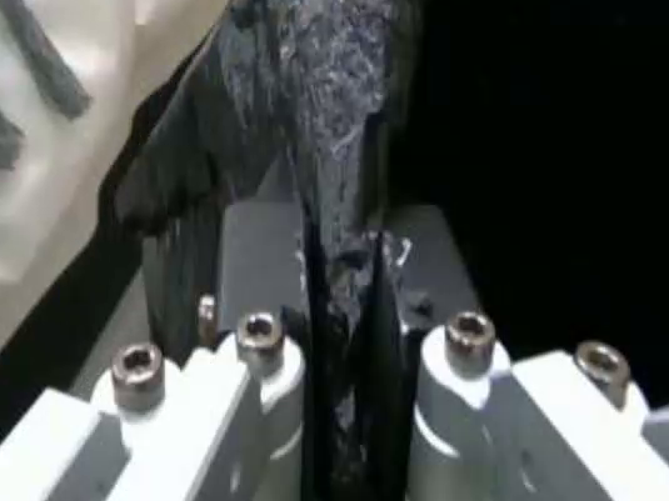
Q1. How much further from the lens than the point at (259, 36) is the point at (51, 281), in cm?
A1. 22.3

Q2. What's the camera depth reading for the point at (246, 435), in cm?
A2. 7.8

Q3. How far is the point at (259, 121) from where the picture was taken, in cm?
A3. 13.6

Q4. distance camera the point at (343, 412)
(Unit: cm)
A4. 10.3

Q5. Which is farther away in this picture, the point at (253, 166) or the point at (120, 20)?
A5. point at (120, 20)

